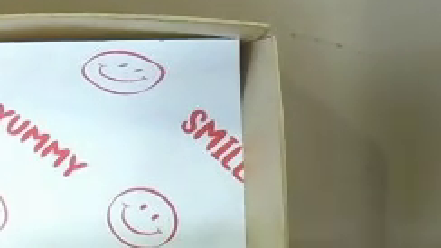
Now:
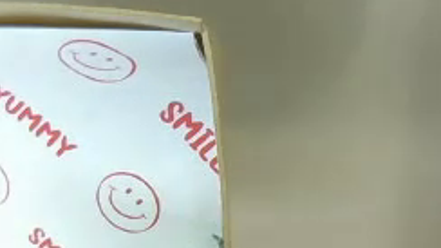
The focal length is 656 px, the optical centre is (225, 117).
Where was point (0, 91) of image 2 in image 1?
moved
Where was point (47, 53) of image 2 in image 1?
moved
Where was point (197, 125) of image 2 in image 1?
moved
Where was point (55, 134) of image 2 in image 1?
moved
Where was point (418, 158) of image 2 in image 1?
out of view
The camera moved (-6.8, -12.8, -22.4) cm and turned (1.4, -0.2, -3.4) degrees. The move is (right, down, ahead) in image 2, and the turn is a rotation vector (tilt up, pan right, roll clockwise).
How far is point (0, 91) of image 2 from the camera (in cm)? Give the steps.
Same point in image 1: it moved, so can't triangulate
Depth ≈ 14.5 cm
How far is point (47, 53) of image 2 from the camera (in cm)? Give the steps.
Same point in image 1: it moved, so can't triangulate
Depth ≈ 13.9 cm
